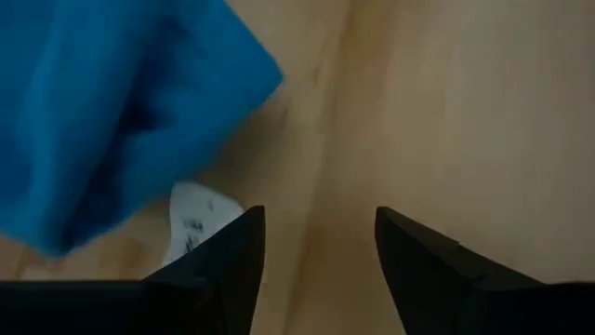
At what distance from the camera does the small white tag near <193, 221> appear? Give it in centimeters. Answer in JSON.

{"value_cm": 13.8}

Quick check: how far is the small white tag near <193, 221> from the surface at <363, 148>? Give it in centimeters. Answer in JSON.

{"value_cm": 8.3}

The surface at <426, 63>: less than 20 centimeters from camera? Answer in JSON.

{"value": true}

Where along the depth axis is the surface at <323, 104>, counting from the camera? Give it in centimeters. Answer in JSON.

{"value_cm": 13.6}

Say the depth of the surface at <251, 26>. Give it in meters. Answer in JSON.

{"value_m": 0.149}

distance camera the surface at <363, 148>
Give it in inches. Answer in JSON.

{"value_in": 5.1}

